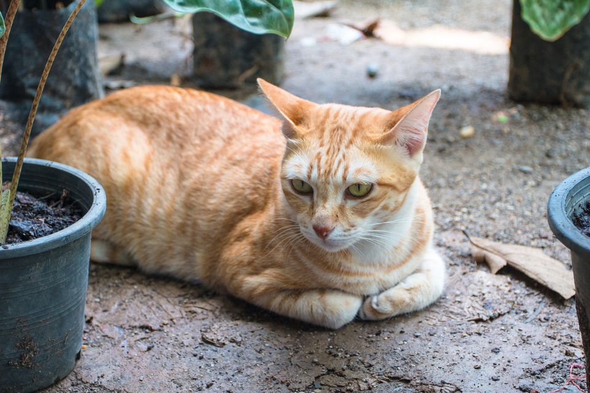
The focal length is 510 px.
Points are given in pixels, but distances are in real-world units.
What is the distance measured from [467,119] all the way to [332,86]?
60.7 inches

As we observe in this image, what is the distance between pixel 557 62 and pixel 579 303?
345 cm

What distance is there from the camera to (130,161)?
9.52ft

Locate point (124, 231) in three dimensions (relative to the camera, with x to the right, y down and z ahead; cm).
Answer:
(-99, 20, 295)

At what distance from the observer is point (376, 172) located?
79.7 inches

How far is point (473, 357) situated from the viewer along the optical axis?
2201mm

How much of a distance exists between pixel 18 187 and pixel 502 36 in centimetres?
639

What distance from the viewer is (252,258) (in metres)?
2.50

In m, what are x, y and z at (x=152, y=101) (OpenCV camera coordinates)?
(-0.85, -0.56, 3.03)

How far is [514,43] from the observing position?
4566mm

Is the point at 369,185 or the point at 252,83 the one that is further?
the point at 252,83

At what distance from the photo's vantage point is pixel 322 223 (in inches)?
78.5

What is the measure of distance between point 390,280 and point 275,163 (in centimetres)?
83

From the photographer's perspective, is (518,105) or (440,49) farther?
(440,49)

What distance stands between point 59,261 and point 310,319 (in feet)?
3.70

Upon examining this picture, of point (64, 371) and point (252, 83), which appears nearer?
point (64, 371)

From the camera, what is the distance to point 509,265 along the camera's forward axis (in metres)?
2.78

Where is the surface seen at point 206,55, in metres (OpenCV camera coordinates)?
(-0.91, -1.44, 5.22)

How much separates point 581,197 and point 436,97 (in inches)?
24.3

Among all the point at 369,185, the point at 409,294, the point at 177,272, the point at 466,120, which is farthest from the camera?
the point at 466,120

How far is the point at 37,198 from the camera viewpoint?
2.30m

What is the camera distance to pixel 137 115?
3.01 m

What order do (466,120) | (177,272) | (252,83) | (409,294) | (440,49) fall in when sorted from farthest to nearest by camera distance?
(440,49) > (252,83) > (466,120) > (177,272) > (409,294)
